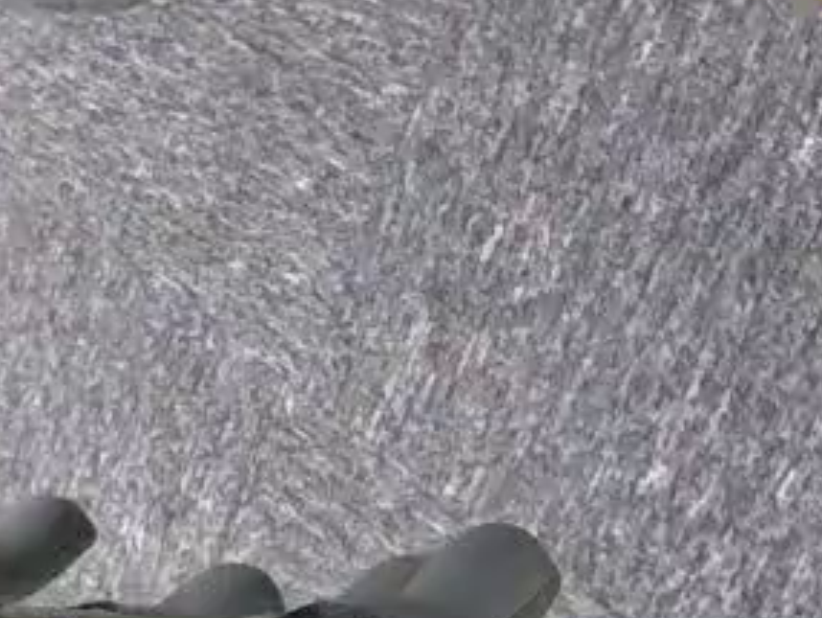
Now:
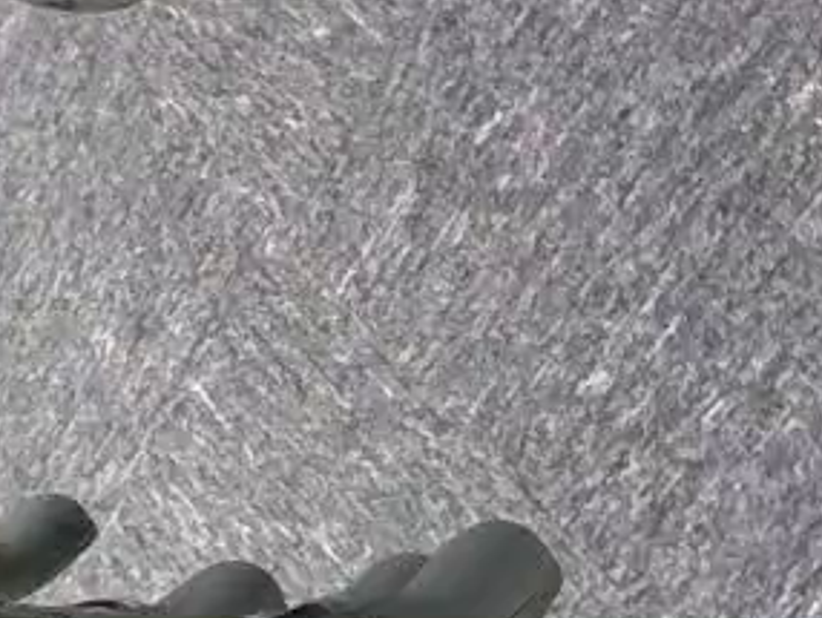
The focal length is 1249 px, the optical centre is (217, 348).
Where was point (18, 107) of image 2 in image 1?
[11, 314]
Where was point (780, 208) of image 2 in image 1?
[808, 265]
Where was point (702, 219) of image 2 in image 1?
[730, 292]
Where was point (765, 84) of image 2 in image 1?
[764, 148]
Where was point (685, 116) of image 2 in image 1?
[689, 194]
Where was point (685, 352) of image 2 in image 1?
[743, 428]
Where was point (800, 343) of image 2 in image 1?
out of view
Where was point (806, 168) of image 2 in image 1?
out of view
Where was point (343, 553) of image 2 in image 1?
out of view
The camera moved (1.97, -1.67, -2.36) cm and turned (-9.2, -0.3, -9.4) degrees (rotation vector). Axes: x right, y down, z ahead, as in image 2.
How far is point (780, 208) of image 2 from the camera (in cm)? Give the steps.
In image 1: (808, 265)
Lens distortion: small
Corrected for the turn = (808, 265) rotated by (9.2, 0.3, 9.4) degrees = (849, 162)
Disparity in x = 849 - 780 = 69 px
Pixels from centre = 849 - 217 = 632 px
Depth = (focal length * move right - pixels from centre * move ahead) / disparity = (1249 * 1.97 - 632 * (-2.36)) / 69 = (2460.53 - (-1491.52)) / 69 = 3952.05 / 69 = 57.3 cm
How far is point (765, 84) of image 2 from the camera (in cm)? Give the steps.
In image 1: (764, 148)
Lens distortion: small
Corrected for the turn = (764, 148) rotated by (9.2, 0.3, 9.4) degrees = (834, 33)
Disparity in x = 834 - 765 = 69 px
Pixels from centre = 834 - 217 = 617 px
Depth = (focal length * move right - pixels from centre * move ahead) / disparity = (1249 * 1.97 - 617 * (-2.36)) / 69 = (2460.53 - (-1456.12)) / 69 = 3916.65 / 69 = 56.8 cm
